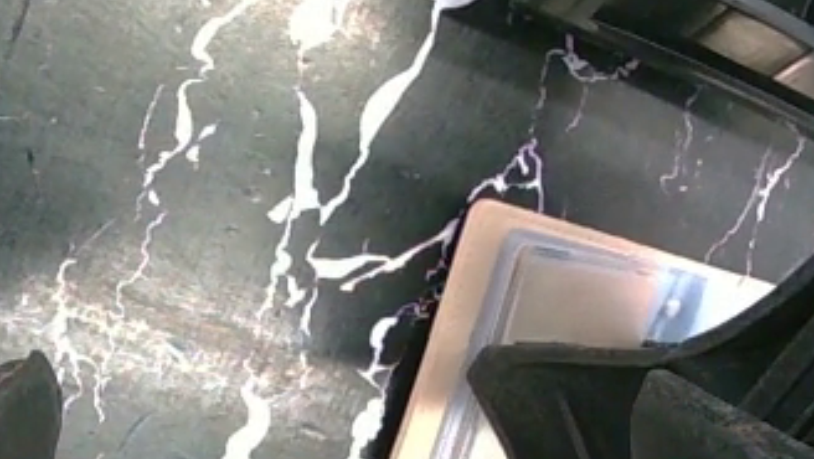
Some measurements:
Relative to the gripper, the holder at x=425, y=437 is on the right.
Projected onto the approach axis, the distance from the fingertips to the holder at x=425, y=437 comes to 5.3 cm.
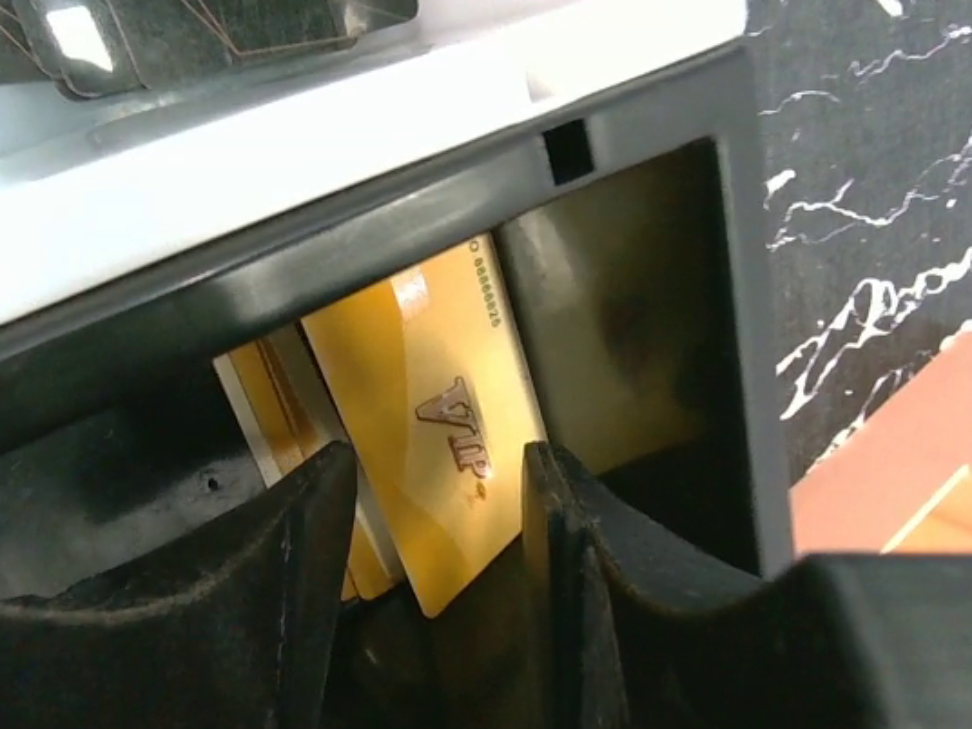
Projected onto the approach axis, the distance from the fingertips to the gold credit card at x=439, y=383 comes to 2.0 cm.
